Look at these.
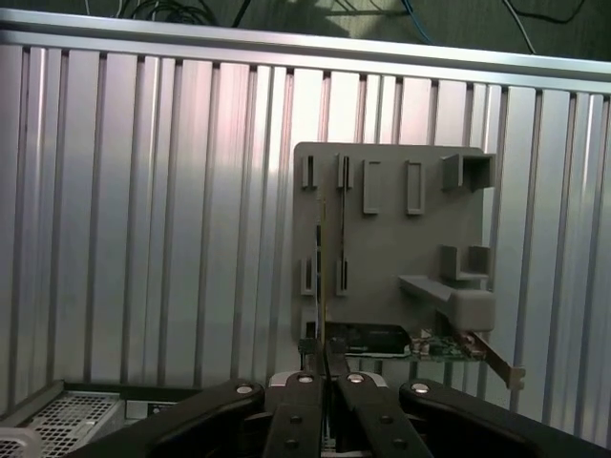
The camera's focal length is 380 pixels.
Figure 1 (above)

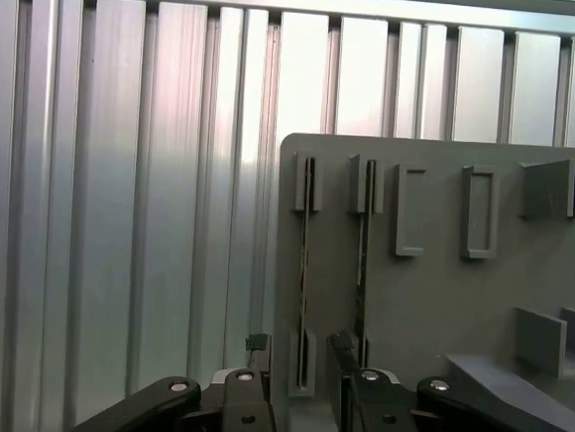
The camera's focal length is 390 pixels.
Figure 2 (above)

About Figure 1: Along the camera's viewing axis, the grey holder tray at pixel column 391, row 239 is 0.399 metres out.
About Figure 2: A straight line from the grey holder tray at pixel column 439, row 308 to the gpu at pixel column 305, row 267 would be 0.093 metres long.
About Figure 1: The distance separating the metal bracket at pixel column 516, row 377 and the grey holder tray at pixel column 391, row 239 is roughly 0.169 metres.
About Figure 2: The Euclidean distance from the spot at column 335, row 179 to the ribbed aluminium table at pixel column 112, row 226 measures 0.148 metres.
